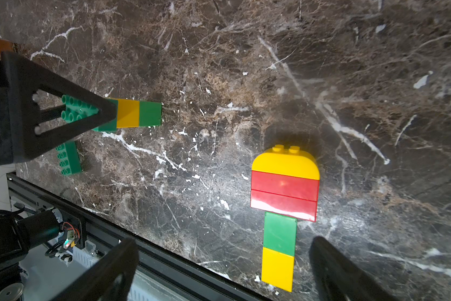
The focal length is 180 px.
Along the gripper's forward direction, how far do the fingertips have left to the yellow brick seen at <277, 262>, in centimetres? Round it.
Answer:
6 centimetres
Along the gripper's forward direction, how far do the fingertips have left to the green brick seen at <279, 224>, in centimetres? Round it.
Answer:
7 centimetres
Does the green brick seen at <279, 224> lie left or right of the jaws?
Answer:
Right
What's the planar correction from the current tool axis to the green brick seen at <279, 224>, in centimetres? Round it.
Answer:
Right by 6 centimetres; down by 6 centimetres
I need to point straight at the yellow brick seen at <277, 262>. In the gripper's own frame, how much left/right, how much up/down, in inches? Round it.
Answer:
Right by 2 inches; down by 4 inches
